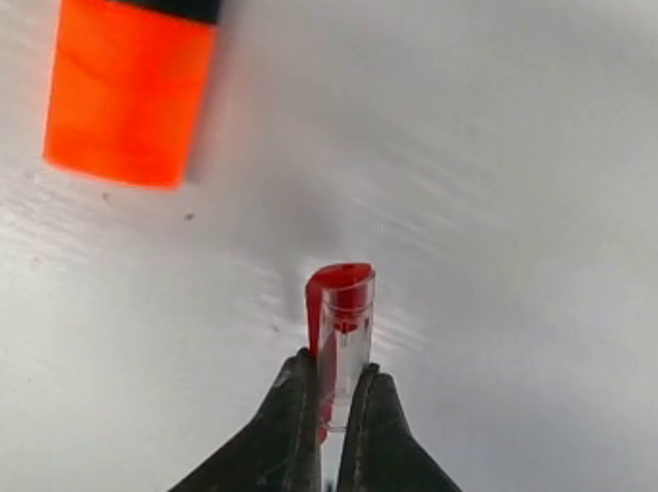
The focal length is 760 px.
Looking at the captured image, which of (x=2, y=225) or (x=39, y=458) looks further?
(x=39, y=458)

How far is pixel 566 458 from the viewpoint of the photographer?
0.214 m

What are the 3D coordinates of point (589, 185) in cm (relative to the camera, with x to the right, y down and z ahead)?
(6.3, -1.5, 18.1)

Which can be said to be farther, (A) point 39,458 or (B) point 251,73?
(A) point 39,458

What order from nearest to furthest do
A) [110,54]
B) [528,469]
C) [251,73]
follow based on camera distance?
[110,54]
[251,73]
[528,469]

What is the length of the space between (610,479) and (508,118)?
11.9 centimetres

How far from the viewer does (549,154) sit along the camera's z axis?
17.7 centimetres

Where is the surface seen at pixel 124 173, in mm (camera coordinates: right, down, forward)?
(-39, -14, 148)

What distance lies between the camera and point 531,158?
17.6 cm

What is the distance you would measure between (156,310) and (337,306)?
5.6 centimetres

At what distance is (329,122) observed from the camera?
0.166 metres

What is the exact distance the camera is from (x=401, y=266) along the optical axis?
182 mm

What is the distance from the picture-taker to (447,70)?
16.6 cm

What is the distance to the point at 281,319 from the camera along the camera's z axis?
0.599 ft

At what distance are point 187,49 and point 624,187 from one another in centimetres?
10.8

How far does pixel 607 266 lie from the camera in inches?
7.51

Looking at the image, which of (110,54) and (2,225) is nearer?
(110,54)

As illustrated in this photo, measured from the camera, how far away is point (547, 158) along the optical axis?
0.580 feet

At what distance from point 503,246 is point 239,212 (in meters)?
0.064

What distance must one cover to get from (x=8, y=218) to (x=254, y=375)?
0.218ft

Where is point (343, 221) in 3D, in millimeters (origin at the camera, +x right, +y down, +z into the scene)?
(4, -5, 175)

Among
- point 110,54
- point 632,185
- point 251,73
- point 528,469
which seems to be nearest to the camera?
point 110,54
